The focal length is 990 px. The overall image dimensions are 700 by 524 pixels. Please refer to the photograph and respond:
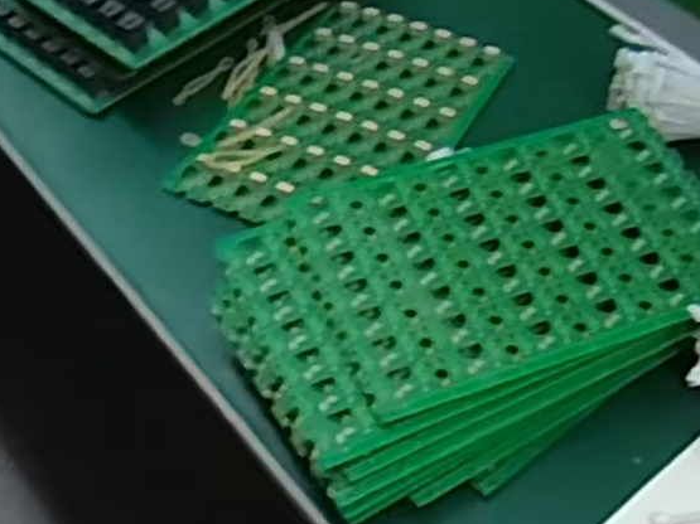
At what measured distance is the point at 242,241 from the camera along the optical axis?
43.9 centimetres

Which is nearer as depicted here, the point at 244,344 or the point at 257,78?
the point at 244,344

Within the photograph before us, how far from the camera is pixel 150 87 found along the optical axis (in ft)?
1.841

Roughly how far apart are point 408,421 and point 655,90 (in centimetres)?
23.7

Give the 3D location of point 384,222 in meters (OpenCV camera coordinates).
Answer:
(0.016, -0.017, 0.437)

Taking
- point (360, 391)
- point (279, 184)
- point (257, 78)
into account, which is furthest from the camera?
point (257, 78)

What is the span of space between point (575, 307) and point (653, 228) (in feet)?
0.197

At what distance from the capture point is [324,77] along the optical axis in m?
0.571

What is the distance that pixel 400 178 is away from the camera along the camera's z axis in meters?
0.453

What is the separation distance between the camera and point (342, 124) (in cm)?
54.2

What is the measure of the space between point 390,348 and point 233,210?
14.5 cm

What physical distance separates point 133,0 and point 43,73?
8.1 cm

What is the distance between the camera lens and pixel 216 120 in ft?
1.812

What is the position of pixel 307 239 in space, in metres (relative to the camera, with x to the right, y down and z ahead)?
(-0.018, -0.009, 0.434)

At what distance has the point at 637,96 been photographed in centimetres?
50.8

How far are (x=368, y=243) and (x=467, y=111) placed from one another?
0.503 ft

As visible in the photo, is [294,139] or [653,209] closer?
[653,209]

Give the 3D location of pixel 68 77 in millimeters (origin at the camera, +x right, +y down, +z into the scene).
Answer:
(-153, -101, 565)

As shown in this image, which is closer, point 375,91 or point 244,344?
point 244,344

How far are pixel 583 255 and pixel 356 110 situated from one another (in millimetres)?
179

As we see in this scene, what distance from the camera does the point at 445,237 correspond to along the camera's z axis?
0.431 meters

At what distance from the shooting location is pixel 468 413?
387mm

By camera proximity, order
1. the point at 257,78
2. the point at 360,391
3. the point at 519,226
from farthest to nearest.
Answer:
the point at 257,78, the point at 519,226, the point at 360,391
